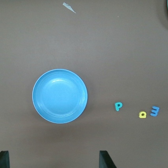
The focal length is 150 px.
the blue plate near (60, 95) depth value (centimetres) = 56.4
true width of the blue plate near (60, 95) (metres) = 0.197
